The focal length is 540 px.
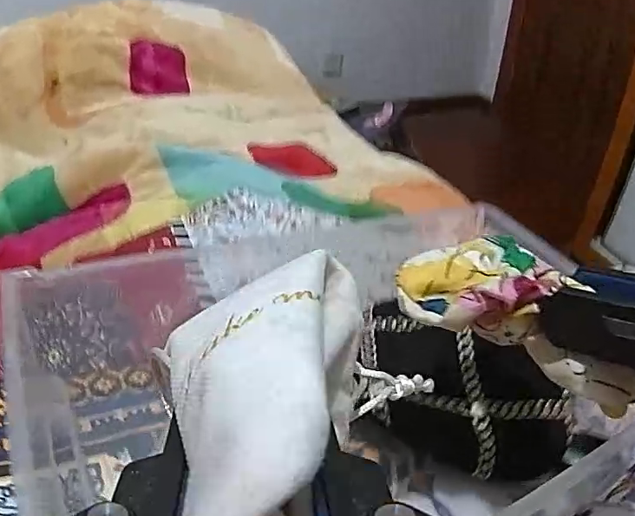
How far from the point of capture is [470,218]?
0.982 feet

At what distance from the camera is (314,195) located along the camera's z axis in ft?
1.653

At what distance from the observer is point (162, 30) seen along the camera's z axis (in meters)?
0.688

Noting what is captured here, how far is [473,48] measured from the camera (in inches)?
86.06

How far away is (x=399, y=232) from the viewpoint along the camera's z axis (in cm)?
29.1

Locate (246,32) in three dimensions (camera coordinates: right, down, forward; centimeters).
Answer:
(-10.7, -36.6, 80.4)

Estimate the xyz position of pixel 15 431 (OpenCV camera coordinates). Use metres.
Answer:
(-0.082, 0.047, 0.123)

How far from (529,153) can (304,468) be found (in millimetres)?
2304

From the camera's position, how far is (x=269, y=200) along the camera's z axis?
0.367 m

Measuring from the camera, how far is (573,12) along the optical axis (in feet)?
5.817

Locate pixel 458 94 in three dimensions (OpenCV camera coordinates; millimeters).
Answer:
(651, -742, 2291)

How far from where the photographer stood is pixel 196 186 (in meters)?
0.458

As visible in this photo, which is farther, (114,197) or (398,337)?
(114,197)

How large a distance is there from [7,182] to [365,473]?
1.850ft

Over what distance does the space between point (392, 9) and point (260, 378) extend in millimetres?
2021

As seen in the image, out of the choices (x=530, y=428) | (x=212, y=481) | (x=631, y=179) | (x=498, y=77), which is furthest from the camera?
(x=498, y=77)

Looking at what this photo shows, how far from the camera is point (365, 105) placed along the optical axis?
1561 millimetres

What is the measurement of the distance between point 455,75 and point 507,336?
2.297 metres

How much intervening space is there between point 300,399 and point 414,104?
2.235 meters

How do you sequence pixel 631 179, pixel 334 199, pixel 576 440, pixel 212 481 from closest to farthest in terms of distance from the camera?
pixel 212 481
pixel 576 440
pixel 334 199
pixel 631 179

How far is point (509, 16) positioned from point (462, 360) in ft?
7.462

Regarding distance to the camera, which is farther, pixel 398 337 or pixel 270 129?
pixel 270 129

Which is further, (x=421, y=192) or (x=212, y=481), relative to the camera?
(x=421, y=192)
